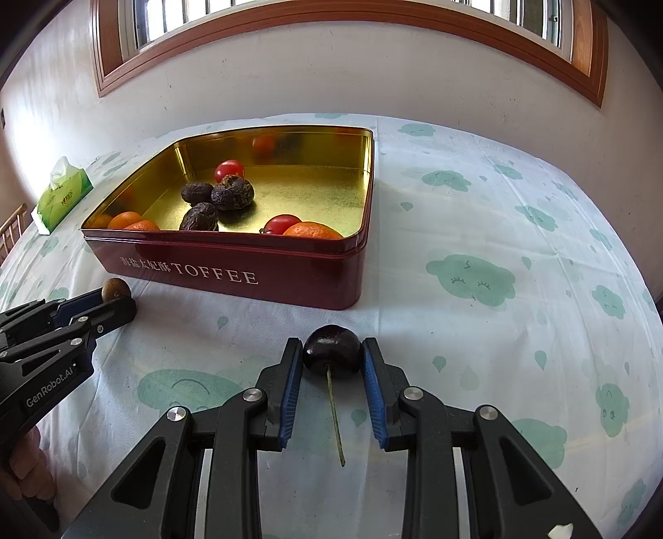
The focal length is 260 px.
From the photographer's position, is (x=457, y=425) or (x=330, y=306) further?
(x=330, y=306)

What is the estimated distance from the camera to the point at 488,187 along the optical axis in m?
0.247

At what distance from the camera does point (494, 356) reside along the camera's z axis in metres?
0.122

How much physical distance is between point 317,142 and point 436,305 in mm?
197

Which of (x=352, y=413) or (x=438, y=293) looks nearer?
(x=352, y=413)

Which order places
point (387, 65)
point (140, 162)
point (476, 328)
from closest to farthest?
point (476, 328) → point (140, 162) → point (387, 65)

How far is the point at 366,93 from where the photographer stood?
0.455 m

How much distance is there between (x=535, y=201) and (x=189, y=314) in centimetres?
38.9

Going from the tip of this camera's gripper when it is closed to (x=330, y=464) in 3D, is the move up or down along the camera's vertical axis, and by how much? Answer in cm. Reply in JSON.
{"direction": "down", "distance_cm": 4.5}

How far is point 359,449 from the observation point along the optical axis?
0.097m

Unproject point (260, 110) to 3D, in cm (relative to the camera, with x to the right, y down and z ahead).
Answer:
(-17.4, -42.6, 51.6)

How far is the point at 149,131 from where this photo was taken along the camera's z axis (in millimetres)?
563

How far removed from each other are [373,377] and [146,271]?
169 mm

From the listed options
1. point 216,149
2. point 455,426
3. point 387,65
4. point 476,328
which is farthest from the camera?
point 387,65

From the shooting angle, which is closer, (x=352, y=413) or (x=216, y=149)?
(x=352, y=413)

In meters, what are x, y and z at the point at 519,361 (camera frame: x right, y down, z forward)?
(0.115, 0.048, 0.118)

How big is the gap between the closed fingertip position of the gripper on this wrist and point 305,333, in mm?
19

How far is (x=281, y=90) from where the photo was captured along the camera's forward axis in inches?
18.58

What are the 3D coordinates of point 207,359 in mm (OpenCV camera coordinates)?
(-68, 43, 125)

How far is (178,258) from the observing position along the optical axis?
13.2cm

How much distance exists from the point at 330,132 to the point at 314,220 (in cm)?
10.4

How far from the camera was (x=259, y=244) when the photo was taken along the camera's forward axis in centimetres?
11.5

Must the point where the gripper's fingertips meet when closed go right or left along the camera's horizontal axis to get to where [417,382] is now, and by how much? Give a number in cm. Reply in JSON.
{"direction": "right", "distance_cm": 4.3}

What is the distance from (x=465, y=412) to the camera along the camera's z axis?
0.069 metres

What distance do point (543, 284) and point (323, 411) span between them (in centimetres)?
19.1

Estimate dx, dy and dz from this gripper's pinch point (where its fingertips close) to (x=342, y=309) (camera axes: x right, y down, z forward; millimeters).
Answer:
(6, -21, 17)

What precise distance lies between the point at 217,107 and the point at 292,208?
566 mm
